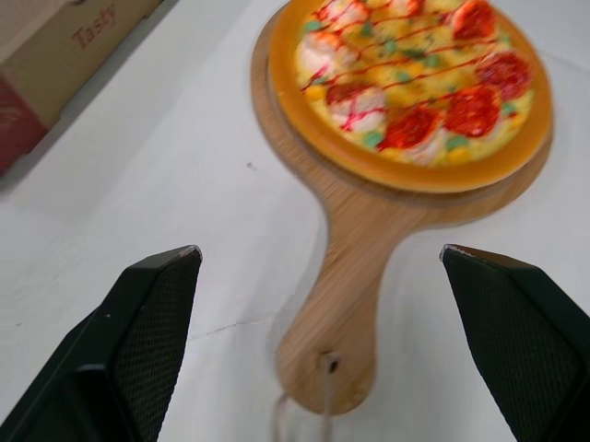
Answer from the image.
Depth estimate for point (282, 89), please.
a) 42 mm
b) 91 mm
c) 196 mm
c
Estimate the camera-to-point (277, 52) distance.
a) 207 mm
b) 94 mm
a
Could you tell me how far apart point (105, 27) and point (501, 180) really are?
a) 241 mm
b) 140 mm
a
